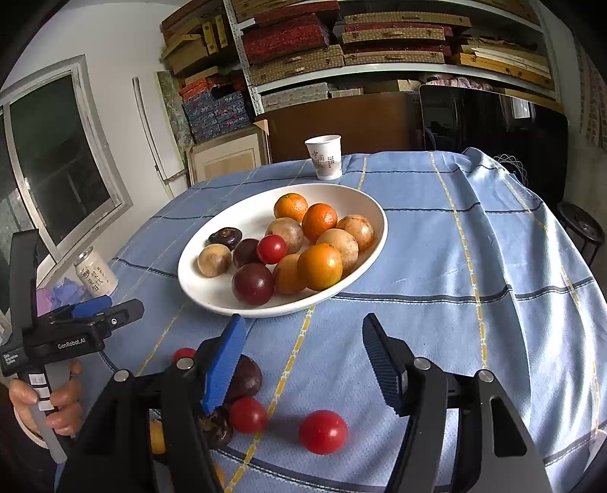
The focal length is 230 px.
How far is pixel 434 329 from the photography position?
168 mm

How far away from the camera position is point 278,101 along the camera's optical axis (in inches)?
45.25

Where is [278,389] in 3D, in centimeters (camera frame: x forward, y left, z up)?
(16.1, 2.1, -10.1)

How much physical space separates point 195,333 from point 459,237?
1.068ft

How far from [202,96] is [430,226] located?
1.715 meters

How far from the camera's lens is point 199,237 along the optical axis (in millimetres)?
315

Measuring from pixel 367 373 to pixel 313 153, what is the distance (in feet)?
1.331

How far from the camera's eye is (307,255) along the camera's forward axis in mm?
186

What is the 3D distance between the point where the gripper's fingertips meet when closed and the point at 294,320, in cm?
8.3

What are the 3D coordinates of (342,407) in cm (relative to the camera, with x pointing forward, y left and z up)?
(14.0, -2.7, -10.5)

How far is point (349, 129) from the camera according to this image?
1102 millimetres

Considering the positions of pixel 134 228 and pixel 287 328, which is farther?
pixel 134 228

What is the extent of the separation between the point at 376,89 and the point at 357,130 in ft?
0.939

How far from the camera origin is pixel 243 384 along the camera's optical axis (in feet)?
0.494

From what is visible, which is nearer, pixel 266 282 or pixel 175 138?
pixel 266 282

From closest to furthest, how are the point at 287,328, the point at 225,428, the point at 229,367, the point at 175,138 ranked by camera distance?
the point at 229,367 → the point at 225,428 → the point at 287,328 → the point at 175,138

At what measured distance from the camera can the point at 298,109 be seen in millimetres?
1115

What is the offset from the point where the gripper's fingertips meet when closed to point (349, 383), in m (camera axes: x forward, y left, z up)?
(0.025, -0.032, -0.056)

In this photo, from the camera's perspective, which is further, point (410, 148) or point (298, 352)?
point (410, 148)

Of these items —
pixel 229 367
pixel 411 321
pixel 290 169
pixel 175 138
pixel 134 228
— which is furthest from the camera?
pixel 175 138

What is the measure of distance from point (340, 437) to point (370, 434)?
0.097 ft

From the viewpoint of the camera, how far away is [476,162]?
37.7cm

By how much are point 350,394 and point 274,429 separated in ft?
0.200

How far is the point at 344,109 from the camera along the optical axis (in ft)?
3.435

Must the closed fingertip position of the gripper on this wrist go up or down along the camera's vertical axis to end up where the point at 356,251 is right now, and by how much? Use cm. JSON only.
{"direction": "up", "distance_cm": 4.4}

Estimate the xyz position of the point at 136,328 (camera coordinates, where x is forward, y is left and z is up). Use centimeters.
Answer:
(24.1, 22.4, -9.2)

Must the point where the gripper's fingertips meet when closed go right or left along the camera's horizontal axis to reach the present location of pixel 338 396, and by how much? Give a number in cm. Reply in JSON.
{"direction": "right", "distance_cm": 2.3}
